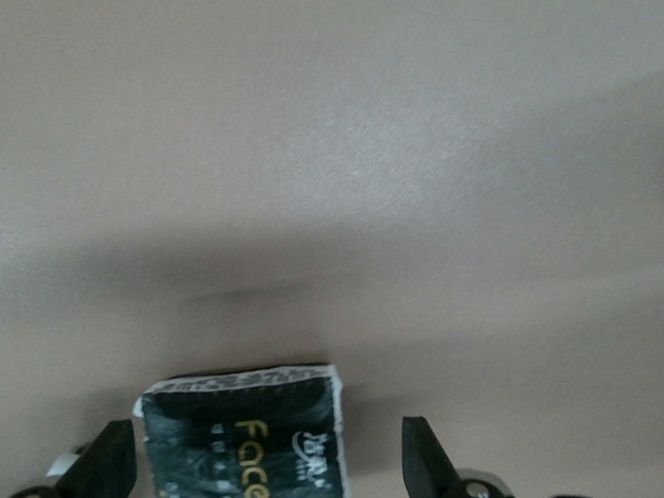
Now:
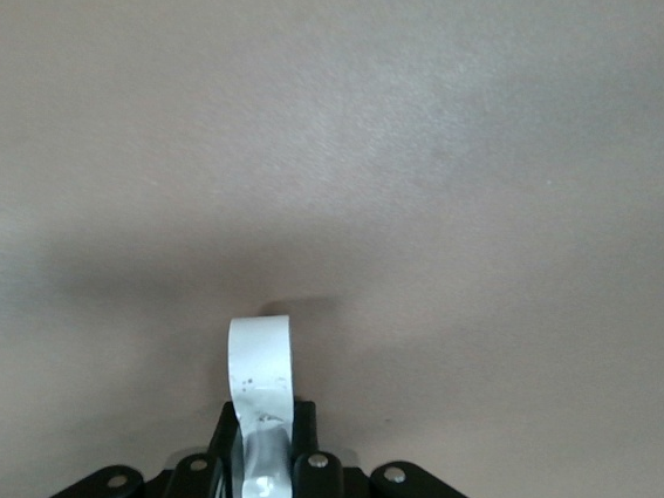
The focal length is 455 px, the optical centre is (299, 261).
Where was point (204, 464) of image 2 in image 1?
on the gripper
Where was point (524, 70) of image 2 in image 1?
[297, 254]
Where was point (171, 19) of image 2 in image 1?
[14, 188]
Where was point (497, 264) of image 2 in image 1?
hidden
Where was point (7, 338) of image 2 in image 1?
out of view
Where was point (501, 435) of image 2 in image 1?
out of view
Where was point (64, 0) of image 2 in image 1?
out of view
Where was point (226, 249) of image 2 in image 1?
[46, 368]
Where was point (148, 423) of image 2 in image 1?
out of view
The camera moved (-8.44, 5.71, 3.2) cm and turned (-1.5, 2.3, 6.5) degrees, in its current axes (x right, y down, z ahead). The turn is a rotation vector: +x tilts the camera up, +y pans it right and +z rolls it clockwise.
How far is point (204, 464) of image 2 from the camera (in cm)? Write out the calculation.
In image 1: it moves with the camera, so can't triangulate
Estimated depth: about 11.7 cm
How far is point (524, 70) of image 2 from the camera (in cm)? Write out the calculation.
In image 1: (297, 254)
Lens distortion: small
Without the rotation = (297, 254) rotated by (1.5, -2.3, -6.5) degrees = (277, 243)
Disparity in x = 277 - 524 = -247 px
Pixels from centre = 277 - 299 = -22 px
Depth = (focal length * move right - pixels from centre * move ahead) / disparity = (455 * (-8.44) - (-22) * 3.2) / (-247) = (-3840.2 - (-70.4)) / (-247) = -3769.8 / (-247) = 15.3 cm
